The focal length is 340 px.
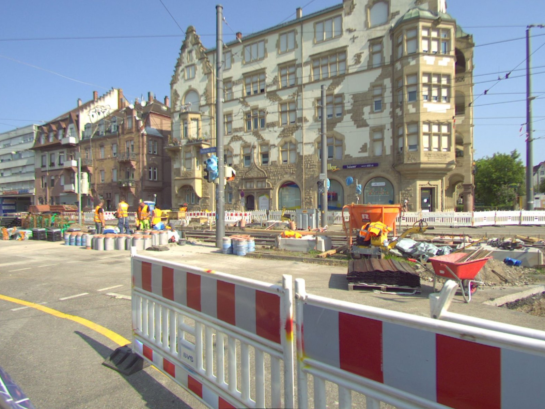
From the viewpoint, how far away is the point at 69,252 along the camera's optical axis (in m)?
12.7

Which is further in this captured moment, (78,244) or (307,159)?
(307,159)

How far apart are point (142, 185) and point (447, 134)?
3540cm

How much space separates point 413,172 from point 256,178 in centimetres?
1484

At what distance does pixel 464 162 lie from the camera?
30002 millimetres

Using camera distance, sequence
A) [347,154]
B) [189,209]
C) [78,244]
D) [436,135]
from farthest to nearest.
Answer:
[189,209]
[347,154]
[436,135]
[78,244]

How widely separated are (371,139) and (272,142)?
9703 millimetres

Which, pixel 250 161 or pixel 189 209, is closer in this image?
pixel 250 161

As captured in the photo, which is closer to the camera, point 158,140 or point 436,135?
point 436,135

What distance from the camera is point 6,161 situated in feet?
215

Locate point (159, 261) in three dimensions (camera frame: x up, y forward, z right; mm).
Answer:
(-1691, 10219, -3426)

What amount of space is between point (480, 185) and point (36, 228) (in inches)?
2267

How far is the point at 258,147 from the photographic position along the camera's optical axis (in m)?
34.5

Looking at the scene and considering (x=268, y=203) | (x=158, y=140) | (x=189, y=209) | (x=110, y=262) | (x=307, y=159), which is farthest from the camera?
(x=158, y=140)

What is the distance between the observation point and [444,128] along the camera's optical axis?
26.6 m

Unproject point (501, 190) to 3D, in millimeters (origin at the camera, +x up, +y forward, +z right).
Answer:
(2051, 52012, 34432)

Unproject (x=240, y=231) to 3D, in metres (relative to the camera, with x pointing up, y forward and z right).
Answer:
(-1.73, 22.13, -2.12)

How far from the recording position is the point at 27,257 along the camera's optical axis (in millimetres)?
11449

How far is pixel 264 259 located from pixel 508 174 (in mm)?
55434

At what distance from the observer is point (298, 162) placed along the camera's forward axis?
3216 cm

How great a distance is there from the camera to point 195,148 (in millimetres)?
37003

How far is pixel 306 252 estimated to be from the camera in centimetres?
1022

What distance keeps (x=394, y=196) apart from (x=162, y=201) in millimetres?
31665
